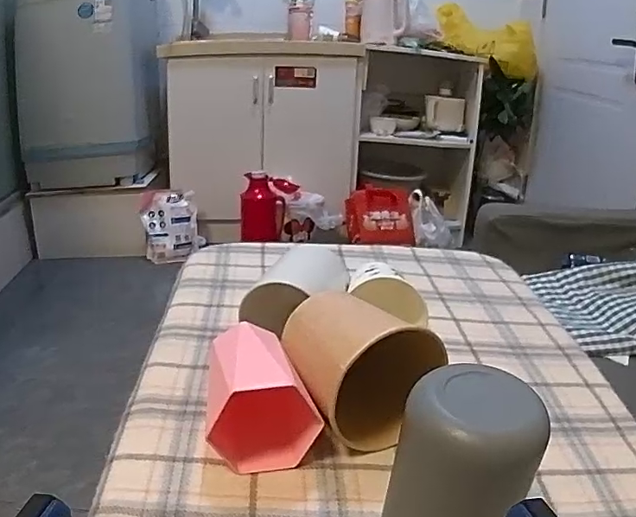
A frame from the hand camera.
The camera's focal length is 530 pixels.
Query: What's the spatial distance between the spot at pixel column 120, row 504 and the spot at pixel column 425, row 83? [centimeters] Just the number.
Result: 216.1
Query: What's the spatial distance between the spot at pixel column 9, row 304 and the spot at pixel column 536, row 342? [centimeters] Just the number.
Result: 166.9
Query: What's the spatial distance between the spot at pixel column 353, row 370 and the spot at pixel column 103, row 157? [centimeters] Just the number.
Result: 173.5
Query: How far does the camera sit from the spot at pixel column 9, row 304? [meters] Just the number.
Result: 1.580
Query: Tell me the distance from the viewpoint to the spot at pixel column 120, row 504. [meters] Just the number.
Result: 0.268
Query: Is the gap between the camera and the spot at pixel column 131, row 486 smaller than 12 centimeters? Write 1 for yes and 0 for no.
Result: 0
